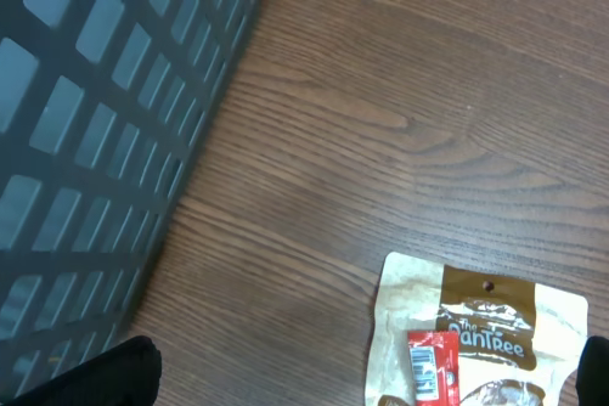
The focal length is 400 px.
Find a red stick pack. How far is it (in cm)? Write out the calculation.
Pixel: (432, 344)
Endpoints: (414, 385), (457, 384)
Apparent size = √((457 - 414)² + (385 - 384)²) = 43 px
Actual size ≈ 2.8 cm
Distance = focal length × actual size / apparent size = 400 × 2.8 / 43 = 26.0 cm
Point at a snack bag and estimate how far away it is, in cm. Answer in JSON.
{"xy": [519, 321], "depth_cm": 27.7}
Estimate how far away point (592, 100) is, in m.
0.318
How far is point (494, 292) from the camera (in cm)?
28.5
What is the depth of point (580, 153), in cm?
31.2
